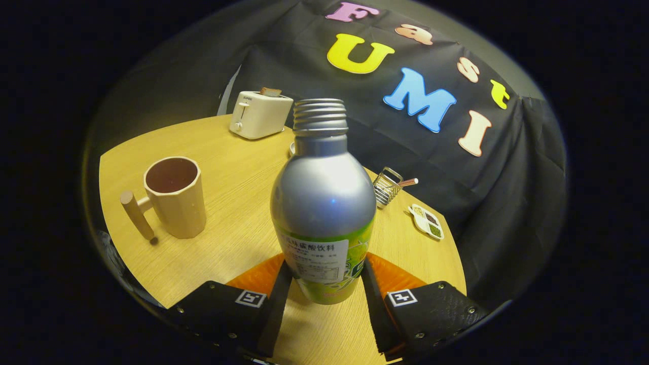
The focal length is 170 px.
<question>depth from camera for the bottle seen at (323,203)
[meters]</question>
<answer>0.074 m</answer>
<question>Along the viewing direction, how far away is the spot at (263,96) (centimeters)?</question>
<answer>45.5 cm</answer>
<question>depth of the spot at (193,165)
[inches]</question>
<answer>7.1 in</answer>
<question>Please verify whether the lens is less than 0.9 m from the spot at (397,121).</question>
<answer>yes</answer>
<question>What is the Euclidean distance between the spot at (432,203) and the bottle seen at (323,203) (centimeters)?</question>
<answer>88.5 cm</answer>
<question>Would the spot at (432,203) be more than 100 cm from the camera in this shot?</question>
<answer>no</answer>
